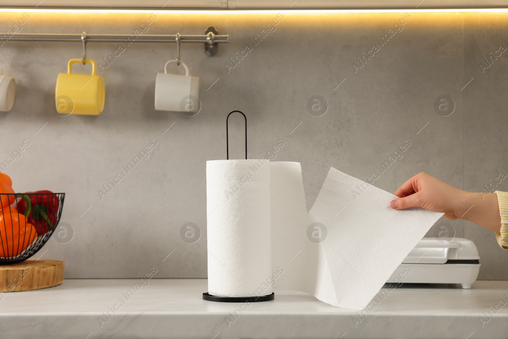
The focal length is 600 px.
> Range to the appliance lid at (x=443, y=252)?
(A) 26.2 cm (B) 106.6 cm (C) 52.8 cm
(B)
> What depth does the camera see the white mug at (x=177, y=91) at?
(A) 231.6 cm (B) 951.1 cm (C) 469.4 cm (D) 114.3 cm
(D)
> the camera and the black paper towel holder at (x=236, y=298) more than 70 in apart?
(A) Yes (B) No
(B)
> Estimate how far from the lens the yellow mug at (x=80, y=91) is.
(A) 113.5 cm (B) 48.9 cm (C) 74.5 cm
(A)
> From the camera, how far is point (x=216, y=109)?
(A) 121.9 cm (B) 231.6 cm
(A)
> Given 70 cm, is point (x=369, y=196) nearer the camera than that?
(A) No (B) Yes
(A)
